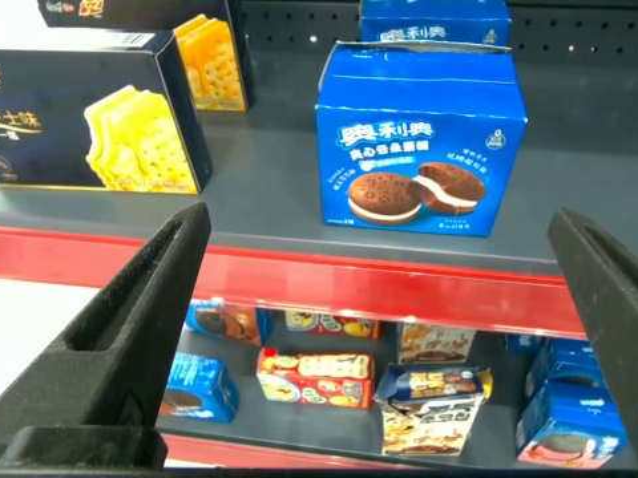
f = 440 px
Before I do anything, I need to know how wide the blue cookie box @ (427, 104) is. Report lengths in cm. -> 10.2
